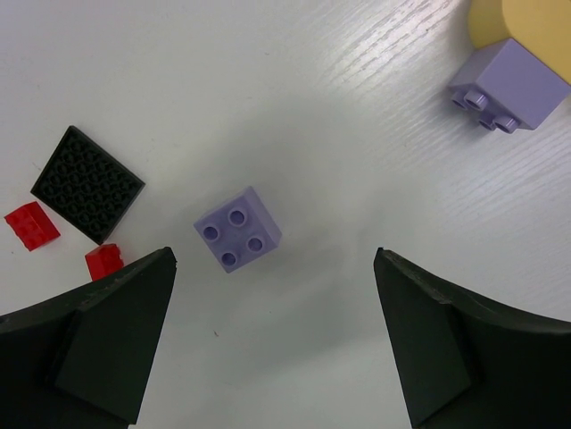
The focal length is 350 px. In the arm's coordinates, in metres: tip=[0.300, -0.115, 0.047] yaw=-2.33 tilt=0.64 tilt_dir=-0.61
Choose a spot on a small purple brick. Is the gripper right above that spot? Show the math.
Small purple brick: at (238, 231)
Where the gripper would land: (282, 237)
Gap right in the picture: about -0.020 m
Gap up in the picture: about 0.005 m
Picture right, in the arm's axes = (cos(yaw), sin(yaw)) = (cos(-2.33), sin(-2.33)) = (-0.688, -0.725)
Picture up, in the arm's axes = (-sin(yaw), cos(yaw)) = (0.725, -0.688)
Move = gap right * picture right + gap up * picture up = -0.020 * (-0.688, -0.725) + 0.005 * (0.725, -0.688) = (0.017, 0.011) m
Target = tip + move = (0.300, -0.115) + (0.017, 0.011) = (0.317, -0.104) m
Distance to move = sqrt(0.017^2 + 0.011^2) = 0.02025 m
Lined up (within 0.02 m)? 0.02025 >= 0.02, so no
